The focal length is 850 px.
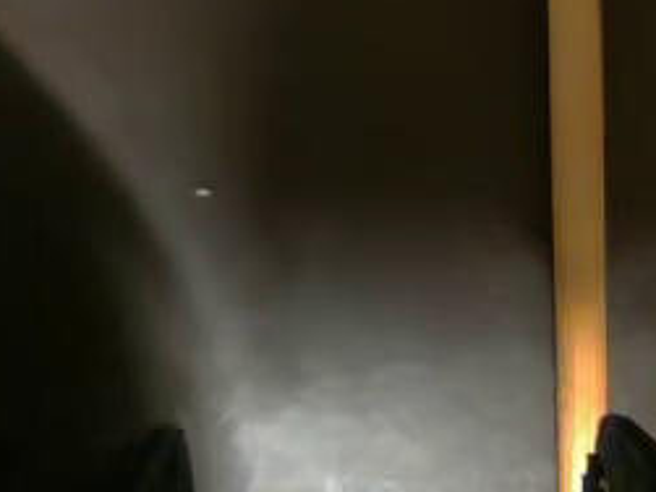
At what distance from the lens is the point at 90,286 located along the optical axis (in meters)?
0.132

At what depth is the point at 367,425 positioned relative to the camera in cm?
13.3

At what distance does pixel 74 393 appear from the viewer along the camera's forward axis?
136 millimetres

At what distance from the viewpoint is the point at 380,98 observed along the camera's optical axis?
0.123 metres

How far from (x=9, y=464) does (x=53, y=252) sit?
0.035 meters

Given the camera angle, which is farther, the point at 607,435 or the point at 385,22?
the point at 385,22

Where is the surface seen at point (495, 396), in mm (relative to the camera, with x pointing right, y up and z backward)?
(26, -23, -130)

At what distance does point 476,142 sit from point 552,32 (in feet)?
0.063

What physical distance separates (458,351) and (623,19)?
5.5cm

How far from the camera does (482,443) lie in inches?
5.19

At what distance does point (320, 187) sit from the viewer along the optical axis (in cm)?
12.7

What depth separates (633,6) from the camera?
0.118 meters

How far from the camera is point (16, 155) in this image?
0.129 m

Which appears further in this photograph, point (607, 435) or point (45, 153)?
point (45, 153)

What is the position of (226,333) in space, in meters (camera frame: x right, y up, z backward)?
(-0.015, -0.013, -0.132)

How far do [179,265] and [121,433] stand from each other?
28mm

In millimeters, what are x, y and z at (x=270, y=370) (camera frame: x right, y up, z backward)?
(-9, -19, -133)

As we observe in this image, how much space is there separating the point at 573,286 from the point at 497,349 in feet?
0.049

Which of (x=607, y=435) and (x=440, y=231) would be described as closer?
(x=607, y=435)

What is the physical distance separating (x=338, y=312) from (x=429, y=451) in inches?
1.02

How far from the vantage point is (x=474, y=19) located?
0.394ft
